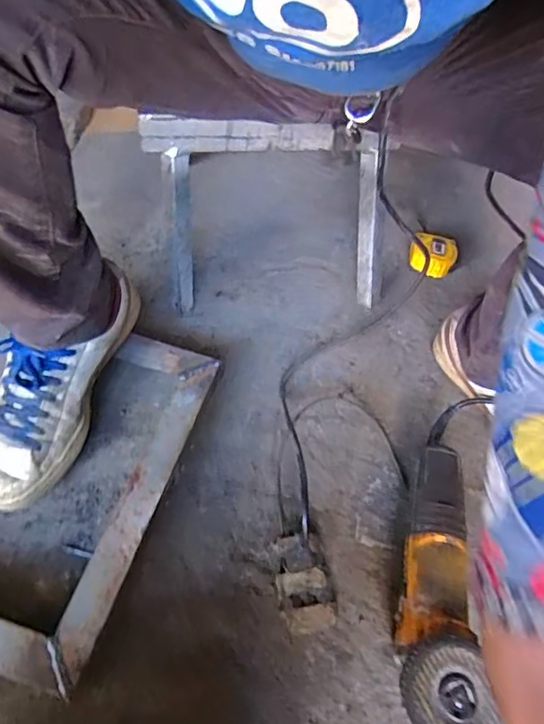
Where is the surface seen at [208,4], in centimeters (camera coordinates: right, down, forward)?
(-3.5, -19.9, 30.7)

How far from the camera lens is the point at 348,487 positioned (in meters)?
0.633

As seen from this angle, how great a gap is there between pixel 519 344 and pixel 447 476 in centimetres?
30.4

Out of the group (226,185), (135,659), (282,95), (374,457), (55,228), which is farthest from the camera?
(226,185)

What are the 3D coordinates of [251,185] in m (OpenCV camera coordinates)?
(-0.034, -0.286, 0.897)

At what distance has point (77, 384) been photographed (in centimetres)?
58.3

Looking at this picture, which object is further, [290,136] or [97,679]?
[290,136]

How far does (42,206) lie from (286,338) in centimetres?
40.4

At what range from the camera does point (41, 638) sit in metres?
0.496

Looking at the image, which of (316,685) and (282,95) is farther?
(316,685)

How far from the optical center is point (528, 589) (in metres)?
0.313

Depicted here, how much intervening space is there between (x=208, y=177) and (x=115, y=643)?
0.640 metres

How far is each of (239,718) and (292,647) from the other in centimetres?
7.7

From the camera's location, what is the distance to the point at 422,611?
1.655 feet

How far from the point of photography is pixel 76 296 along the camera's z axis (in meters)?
0.508

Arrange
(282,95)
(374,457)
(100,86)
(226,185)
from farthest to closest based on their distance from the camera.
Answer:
1. (226,185)
2. (374,457)
3. (282,95)
4. (100,86)

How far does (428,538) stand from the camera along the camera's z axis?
0.544 m

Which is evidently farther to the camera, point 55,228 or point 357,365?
point 357,365

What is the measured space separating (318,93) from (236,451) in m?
0.387

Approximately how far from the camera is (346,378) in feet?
2.347

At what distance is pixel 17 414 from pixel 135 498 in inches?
5.97

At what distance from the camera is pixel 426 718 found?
1.387 ft

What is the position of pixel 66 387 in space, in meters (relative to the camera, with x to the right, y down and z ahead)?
(-0.214, 0.027, 0.576)
